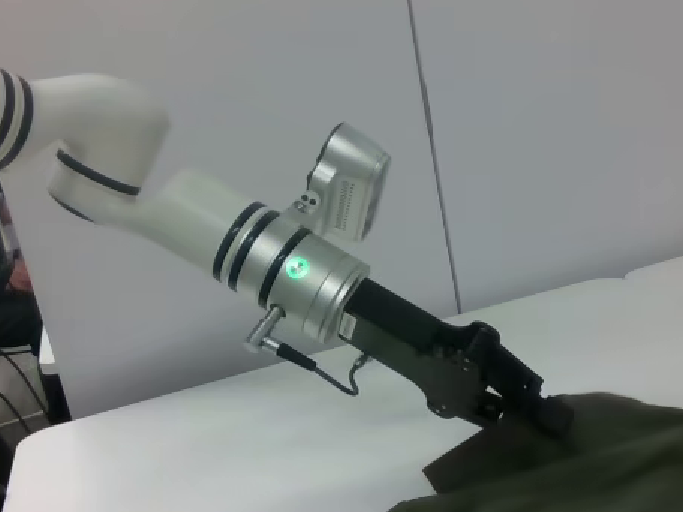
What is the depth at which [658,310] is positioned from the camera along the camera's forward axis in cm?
80.4

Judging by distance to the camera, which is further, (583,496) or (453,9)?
(453,9)

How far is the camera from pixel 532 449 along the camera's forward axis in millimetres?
567

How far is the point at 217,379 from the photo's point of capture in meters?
0.880

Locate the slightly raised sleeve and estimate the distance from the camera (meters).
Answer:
[490,452], 0.569 meters

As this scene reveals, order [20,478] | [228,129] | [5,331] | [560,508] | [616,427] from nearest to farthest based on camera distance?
[560,508] < [616,427] < [20,478] < [228,129] < [5,331]

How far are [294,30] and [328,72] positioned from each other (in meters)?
0.048

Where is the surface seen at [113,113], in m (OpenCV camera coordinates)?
(-0.138, -0.086, 0.549)

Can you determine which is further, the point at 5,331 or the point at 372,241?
the point at 5,331

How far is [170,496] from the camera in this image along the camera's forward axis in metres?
0.630

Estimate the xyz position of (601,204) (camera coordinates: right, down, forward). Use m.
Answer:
(0.263, -0.052, 0.935)

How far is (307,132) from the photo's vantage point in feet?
2.760

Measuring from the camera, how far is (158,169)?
2.690 feet

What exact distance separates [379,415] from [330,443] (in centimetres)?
5.2

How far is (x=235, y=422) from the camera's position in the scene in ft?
2.430

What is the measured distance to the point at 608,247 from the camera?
3.114 ft

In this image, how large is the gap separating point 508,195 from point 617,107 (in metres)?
0.137

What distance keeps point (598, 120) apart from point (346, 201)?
438mm
